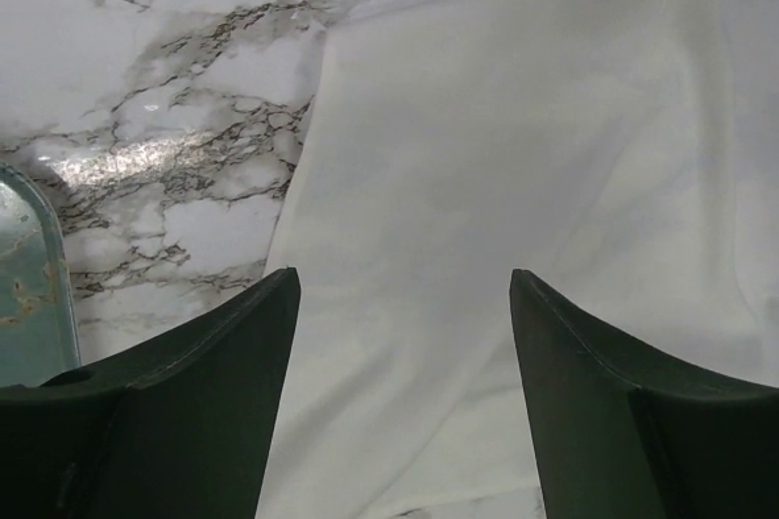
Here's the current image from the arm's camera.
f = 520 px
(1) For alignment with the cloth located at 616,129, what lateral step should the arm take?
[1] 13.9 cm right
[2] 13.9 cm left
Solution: [1]
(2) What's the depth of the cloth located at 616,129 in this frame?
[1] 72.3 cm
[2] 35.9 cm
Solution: [2]
